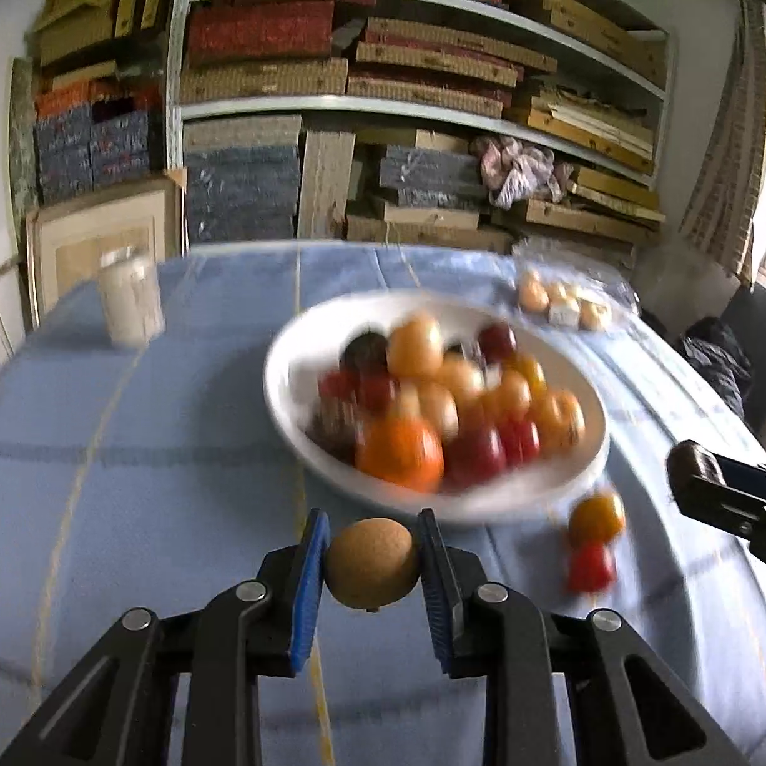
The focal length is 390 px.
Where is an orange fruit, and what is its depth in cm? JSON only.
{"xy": [400, 449], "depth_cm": 18.5}
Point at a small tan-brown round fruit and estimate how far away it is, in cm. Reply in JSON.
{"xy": [372, 562], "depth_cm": 9.8}
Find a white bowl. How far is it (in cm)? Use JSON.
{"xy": [309, 345], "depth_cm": 29.8}
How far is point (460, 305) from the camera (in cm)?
35.6
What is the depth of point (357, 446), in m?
0.200
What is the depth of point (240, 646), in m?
0.061
